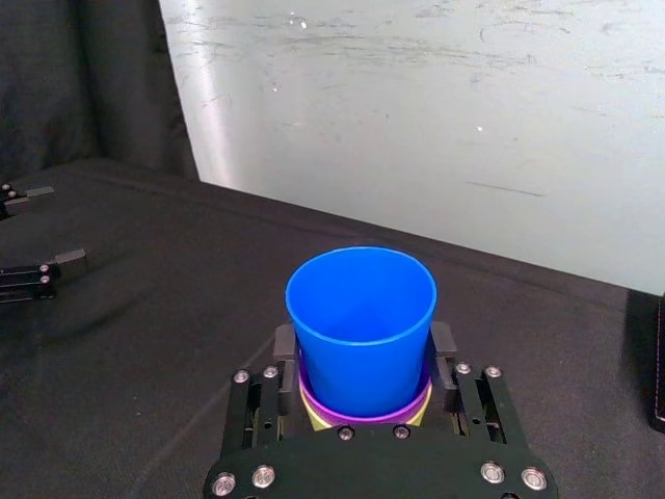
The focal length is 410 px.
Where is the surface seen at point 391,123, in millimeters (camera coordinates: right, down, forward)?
(92, -225, 692)

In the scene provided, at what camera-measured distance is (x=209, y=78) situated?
0.88 meters

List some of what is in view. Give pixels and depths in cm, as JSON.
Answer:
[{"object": "blue cup", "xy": [361, 327], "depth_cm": 21.4}, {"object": "pale wall", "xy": [415, 103], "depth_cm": 65.2}]

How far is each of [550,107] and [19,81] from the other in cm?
78.4

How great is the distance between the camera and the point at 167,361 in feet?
1.05

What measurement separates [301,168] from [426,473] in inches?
31.25

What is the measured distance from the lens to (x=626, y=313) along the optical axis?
0.34m

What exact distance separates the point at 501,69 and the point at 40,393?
2.061ft

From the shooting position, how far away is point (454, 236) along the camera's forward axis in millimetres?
736

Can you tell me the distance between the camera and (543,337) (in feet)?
1.05

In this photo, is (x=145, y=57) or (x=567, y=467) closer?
(x=567, y=467)

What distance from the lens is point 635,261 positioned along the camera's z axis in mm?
586

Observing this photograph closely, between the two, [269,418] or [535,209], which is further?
[535,209]

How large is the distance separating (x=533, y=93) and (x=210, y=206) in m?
0.46

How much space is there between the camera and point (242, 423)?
143 millimetres

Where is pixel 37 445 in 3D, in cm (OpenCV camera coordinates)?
(-19.6, 12.4, 26.6)

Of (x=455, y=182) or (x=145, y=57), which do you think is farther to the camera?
(x=145, y=57)

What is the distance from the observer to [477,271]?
39.2 cm
